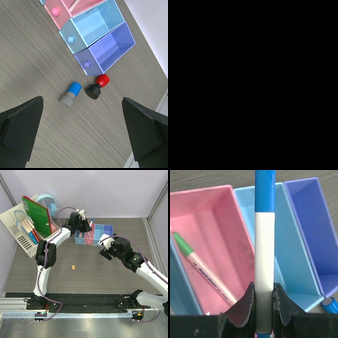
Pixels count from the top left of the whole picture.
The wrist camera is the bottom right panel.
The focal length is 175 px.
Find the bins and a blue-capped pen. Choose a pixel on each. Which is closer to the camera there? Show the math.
Bins: at (316, 237), depth ≈ 30.0 cm
Blue-capped pen: at (264, 246), depth ≈ 11.2 cm
Depths: 11.2 < 30.0
Answer: blue-capped pen
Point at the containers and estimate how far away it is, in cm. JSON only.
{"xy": [203, 195], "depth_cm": 18.1}
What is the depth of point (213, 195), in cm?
19.0
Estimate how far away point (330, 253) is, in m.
0.292
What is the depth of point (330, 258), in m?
0.296
